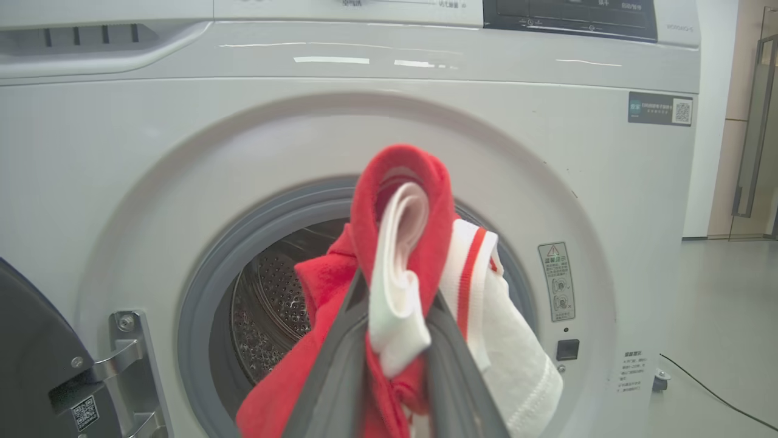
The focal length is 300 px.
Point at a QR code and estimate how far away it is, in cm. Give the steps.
Position in the image: (660, 110)
Edges: (659, 124), (661, 93)
Span in the image = sqrt((661 - 659)^2 + (124 - 93)^2) = 31 px
True span: about 2.3 cm
Distance from the camera = focal length * true span / span in the image = 300 * 2.3 / 31 = 22.3 cm
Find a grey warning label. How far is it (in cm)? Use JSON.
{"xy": [556, 279], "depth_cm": 24.7}
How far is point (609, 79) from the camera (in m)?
0.204
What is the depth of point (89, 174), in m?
0.168
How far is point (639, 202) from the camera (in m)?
0.227
